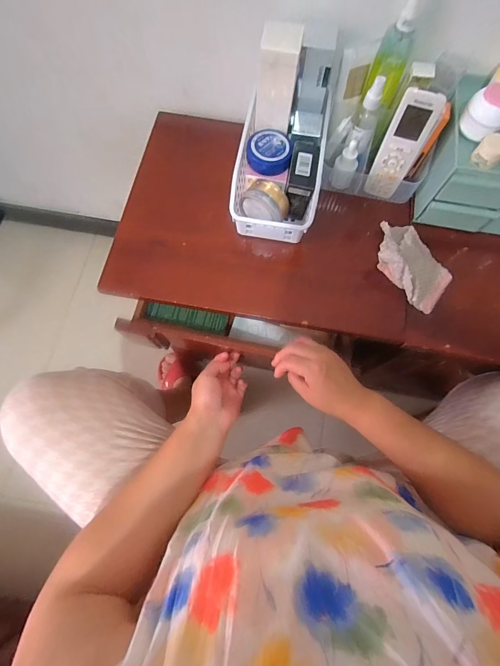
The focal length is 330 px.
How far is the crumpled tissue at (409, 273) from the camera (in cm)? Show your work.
Opposite edges: (380, 223), (443, 292)
Physical size ≈ 14.2 cm
Apparent size = √((443 − 380)² + (292 − 223)²) = 93 px
Depth = focal length × physical size / apparent size = 330 × 14.2 / 93 = 50.4 cm
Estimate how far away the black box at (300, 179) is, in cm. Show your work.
Opposite edges: (308, 140), (295, 221)
Physical size ≈ 12.5 cm
Apparent size = √((308 − 295)² + (221 − 140)²) = 82 px
Depth = focal length × physical size / apparent size = 330 × 12.5 / 82 = 50.3 cm
